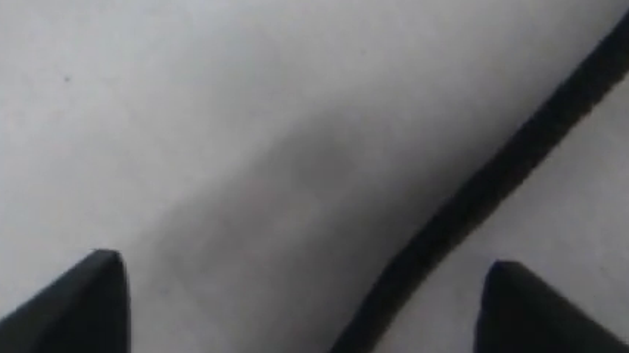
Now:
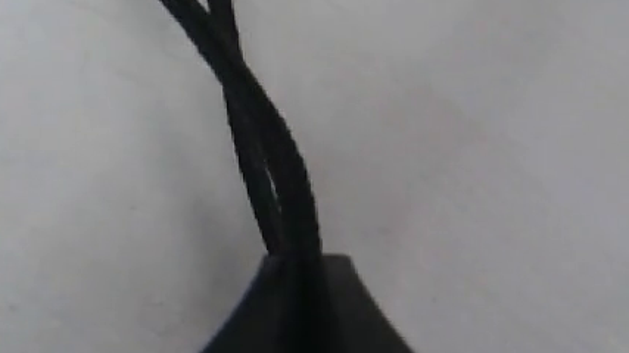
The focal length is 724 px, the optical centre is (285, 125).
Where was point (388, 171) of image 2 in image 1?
out of view
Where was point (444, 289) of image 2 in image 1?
out of view
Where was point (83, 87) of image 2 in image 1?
out of view
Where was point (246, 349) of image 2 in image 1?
on the gripper
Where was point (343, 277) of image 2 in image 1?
on the gripper
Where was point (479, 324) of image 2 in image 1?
out of view
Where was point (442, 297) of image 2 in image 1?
out of view
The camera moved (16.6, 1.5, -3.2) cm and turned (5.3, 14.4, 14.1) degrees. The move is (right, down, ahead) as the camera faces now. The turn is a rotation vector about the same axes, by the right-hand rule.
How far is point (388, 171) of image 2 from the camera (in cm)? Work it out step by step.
Same point in image 1: out of view, so can't triangulate
Depth: about 21.0 cm
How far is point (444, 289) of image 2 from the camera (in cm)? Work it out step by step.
Same point in image 1: out of view, so can't triangulate
Depth: about 21.5 cm
